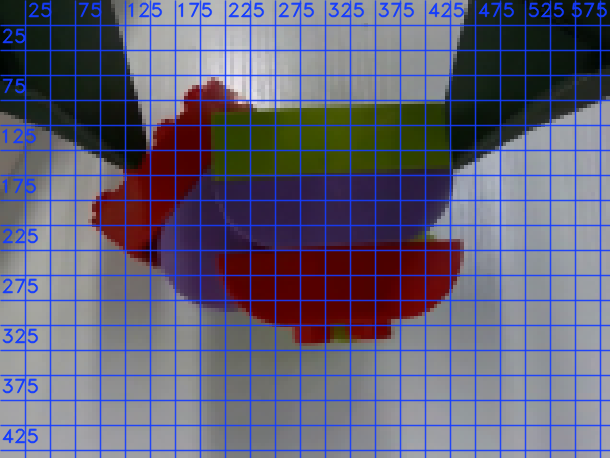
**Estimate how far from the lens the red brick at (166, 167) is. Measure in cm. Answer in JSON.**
{"result_cm": 15.8}

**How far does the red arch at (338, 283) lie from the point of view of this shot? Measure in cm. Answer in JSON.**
{"result_cm": 12.4}

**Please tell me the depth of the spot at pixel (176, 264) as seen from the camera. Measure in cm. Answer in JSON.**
{"result_cm": 15.2}

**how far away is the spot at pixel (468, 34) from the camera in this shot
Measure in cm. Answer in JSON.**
{"result_cm": 12.8}

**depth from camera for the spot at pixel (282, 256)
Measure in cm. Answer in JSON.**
{"result_cm": 12.5}

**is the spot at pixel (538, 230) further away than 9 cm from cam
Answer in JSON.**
{"result": true}

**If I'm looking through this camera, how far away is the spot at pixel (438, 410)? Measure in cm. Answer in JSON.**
{"result_cm": 18.0}

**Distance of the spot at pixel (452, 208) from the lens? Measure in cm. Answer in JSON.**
{"result_cm": 19.4}

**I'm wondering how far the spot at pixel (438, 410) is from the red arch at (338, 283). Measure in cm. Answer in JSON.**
{"result_cm": 8.6}

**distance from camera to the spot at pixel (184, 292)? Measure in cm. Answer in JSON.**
{"result_cm": 15.2}

